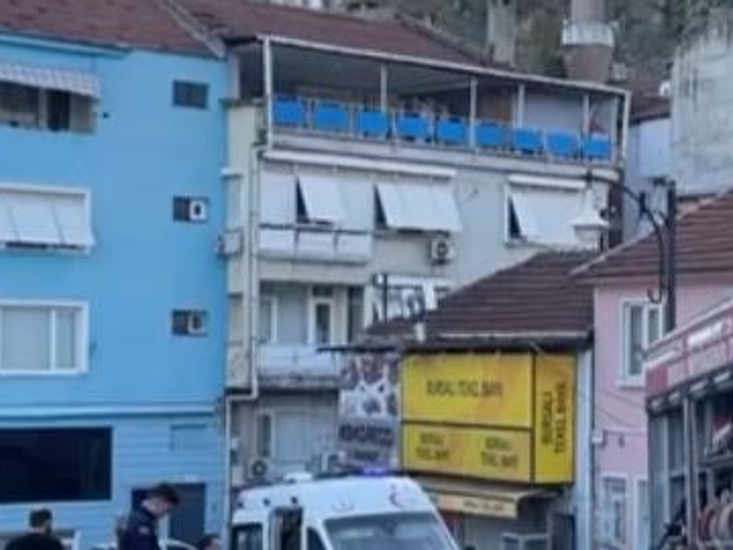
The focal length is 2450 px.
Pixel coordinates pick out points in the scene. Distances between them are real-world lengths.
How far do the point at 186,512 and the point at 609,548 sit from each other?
1566 centimetres

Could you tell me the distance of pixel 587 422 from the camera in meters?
42.6

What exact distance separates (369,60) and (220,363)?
25.4 feet

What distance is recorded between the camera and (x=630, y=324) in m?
41.1

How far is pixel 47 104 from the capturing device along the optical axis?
54015 millimetres

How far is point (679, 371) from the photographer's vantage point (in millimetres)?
17020

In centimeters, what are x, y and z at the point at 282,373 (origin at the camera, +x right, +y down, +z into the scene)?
(-190, 225, 5624)

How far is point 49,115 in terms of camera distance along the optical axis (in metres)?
54.0

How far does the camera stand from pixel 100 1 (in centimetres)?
5635

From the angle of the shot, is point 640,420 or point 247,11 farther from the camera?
point 247,11

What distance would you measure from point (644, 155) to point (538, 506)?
2415 cm

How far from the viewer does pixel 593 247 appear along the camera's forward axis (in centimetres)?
5272

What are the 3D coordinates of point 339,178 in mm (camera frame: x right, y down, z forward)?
(-605, -2198, 56307)

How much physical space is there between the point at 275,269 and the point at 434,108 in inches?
298

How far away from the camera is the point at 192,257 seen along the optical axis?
55.8m

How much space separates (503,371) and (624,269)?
3.70 metres

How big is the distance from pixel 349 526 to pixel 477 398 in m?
13.2

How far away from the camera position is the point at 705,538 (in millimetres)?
15988

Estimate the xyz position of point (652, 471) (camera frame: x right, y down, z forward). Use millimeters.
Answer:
(2066, 1425, 17641)

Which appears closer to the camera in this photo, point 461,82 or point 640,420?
point 640,420
